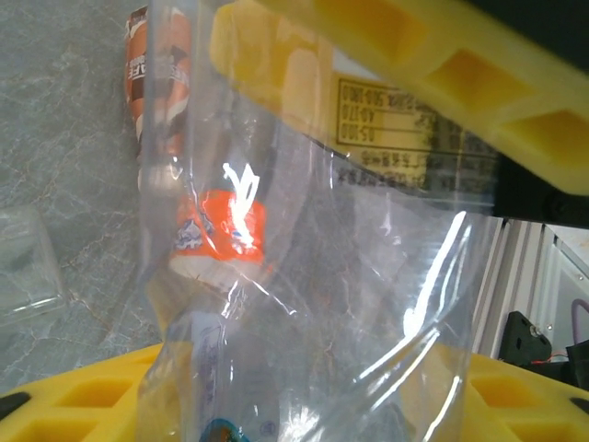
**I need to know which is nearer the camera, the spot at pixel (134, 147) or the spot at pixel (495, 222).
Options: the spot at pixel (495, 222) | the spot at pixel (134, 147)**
the spot at pixel (134, 147)

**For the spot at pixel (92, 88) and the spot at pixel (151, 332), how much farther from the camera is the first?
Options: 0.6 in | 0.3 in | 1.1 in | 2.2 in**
2.2 in

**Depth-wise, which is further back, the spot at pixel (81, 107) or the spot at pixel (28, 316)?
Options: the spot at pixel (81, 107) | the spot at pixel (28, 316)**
the spot at pixel (81, 107)

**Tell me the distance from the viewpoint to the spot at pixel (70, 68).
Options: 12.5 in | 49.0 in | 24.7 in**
12.5 in

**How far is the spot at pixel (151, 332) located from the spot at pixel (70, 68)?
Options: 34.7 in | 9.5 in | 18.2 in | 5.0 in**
9.5 in

